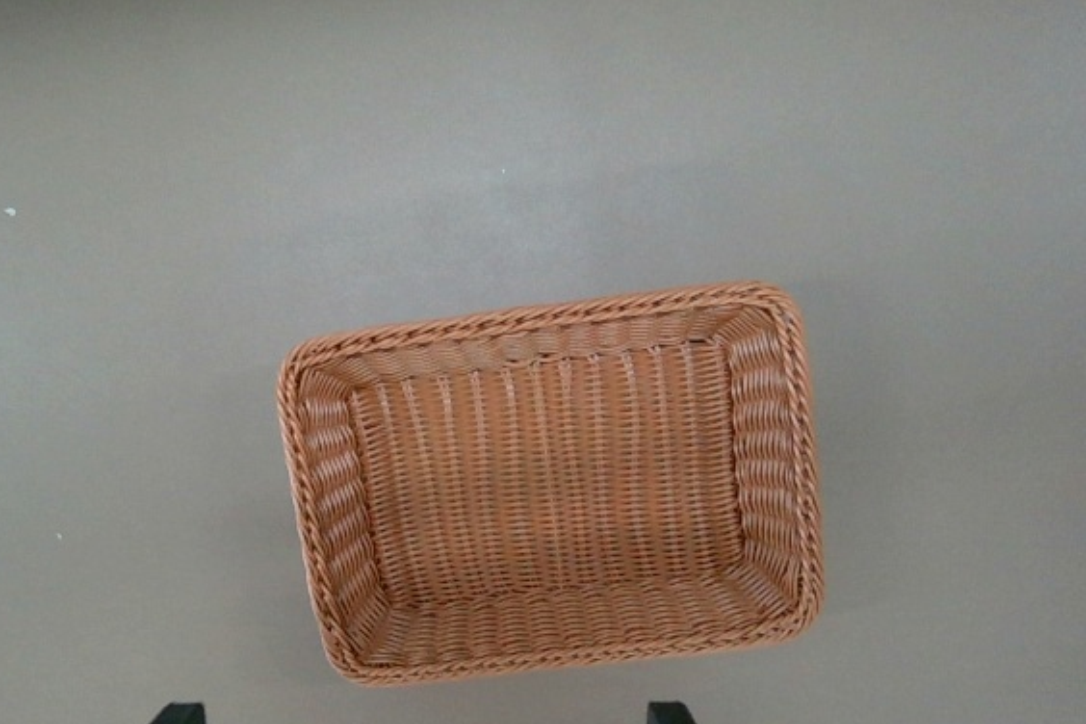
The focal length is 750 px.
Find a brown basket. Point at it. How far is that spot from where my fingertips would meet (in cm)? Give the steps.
Where the fingertips would meet: pixel (429, 719), depth ≈ 16.4 cm
Brown basket: pixel (557, 486), depth ≈ 55.8 cm
Forward = object depth - fingertip depth = 55.8 - 16.4 = 39.4 cm
Right of the fingertips ≈ 7.1 cm
Down from the fingertips ≈ -2.6 cm
Straight-line distance = √(forward² + right² + down²) = √(39.4² + 7.1² + (-2.6)²) = 40.1 cm
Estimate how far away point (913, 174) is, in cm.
52.0
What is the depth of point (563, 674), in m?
0.580
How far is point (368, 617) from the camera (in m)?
0.556
